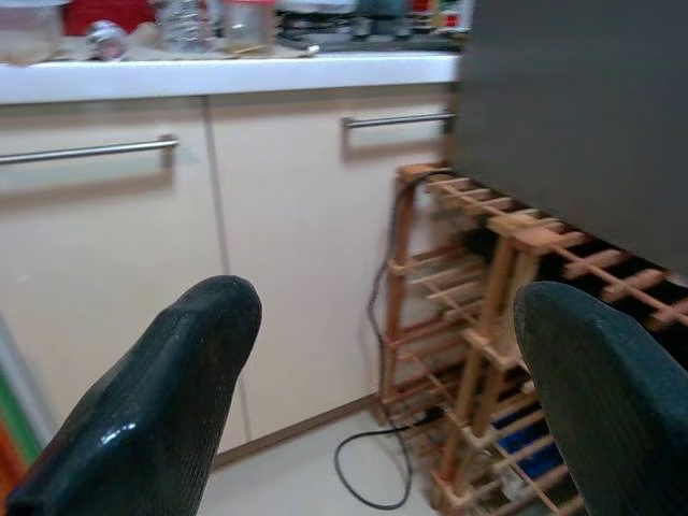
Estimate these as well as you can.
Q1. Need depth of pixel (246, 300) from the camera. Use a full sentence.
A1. From the look of it, pixel (246, 300) is 9.5cm from the camera.

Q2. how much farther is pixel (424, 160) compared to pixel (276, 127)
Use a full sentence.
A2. From the camera, pixel (424, 160) is more distant than pixel (276, 127) by 12.4cm.

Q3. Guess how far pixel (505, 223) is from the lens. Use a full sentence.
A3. The camera sees pixel (505, 223) at a depth of 53.6cm.

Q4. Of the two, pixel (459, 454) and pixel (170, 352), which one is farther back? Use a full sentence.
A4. Between pixel (170, 352) and pixel (459, 454), the one that lies farther from the camera is pixel (459, 454).

